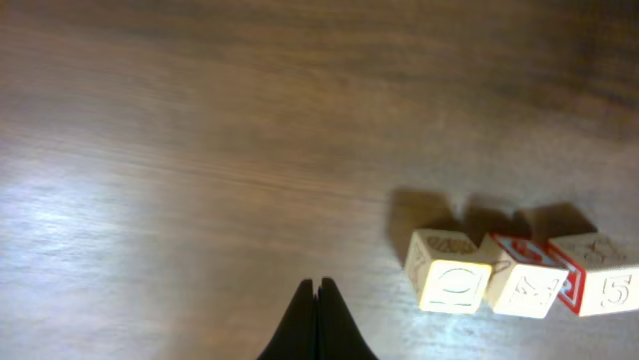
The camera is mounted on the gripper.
<question>Depth of the spot at pixel x=86, y=227 from the viewer? Measure in mm.</question>
<answer>Around 175 millimeters.</answer>
<question>Quick one: depth of the spot at pixel x=300, y=223? Measure in mm.</question>
<answer>Depth: 177 millimeters.</answer>
<question>Tell me the distance from the viewpoint to the spot at pixel x=23, y=324. Measure in mm.</question>
<answer>About 197 millimeters from the camera.</answer>
